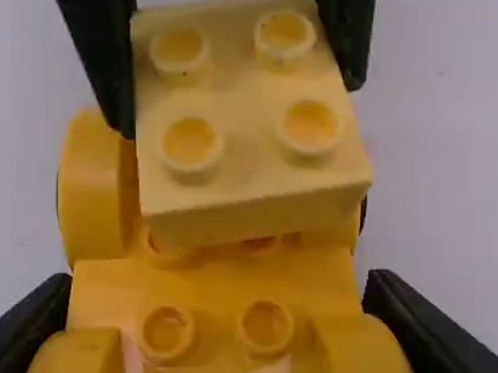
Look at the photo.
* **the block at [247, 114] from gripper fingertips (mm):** 44
